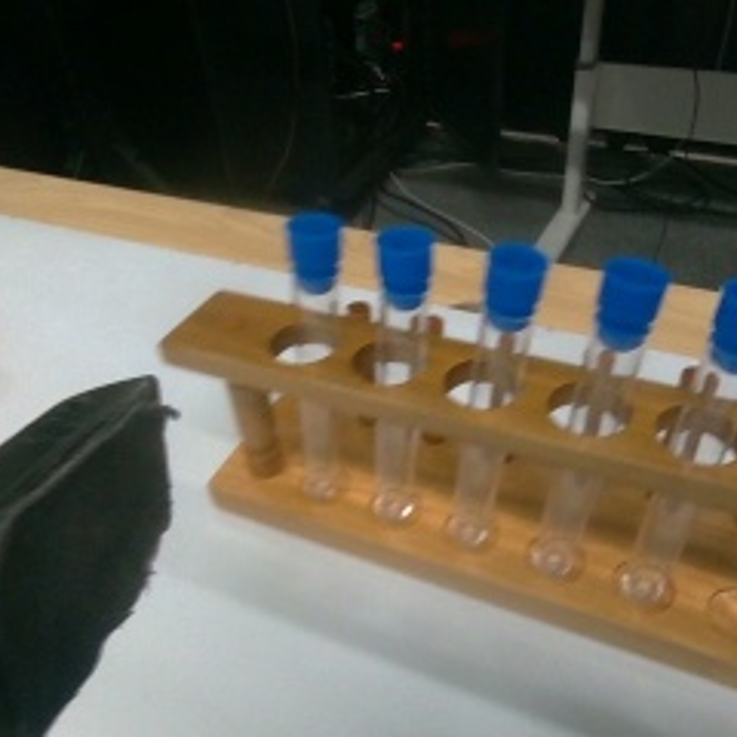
What is the longest measurement of the blue cap at <634, 284>? Use a full sentence. Measured along its longest side, the blue cap at <634, 284> is about 0.9 in.
Could you estimate how far the blue cap at <634, 284> is from the camera? Use a full sentence. The range from the camera to the blue cap at <634, 284> is 6.2 in.
How wide is the blue cap at <634, 284> from the gripper's point of view? Use a full sentence. From the image, the width of the blue cap at <634, 284> is estimated at 0.5 in.
